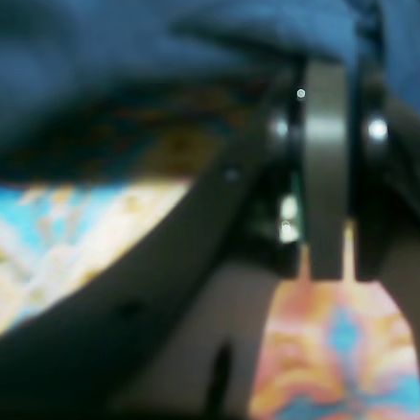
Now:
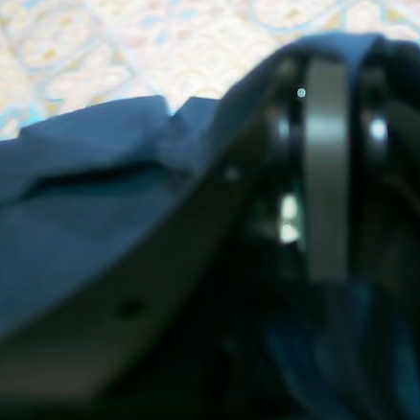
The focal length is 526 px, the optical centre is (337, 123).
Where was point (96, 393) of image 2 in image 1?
on the gripper
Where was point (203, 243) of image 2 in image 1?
on the gripper
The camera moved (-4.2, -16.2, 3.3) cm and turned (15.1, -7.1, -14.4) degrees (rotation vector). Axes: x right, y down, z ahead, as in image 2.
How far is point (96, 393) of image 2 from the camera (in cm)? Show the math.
Match in image 1: it moves with the camera, so can't triangulate
Estimated depth ≈ 4.6 cm
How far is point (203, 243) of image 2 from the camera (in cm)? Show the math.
Match in image 1: it moves with the camera, so can't triangulate
Estimated depth ≈ 6.9 cm
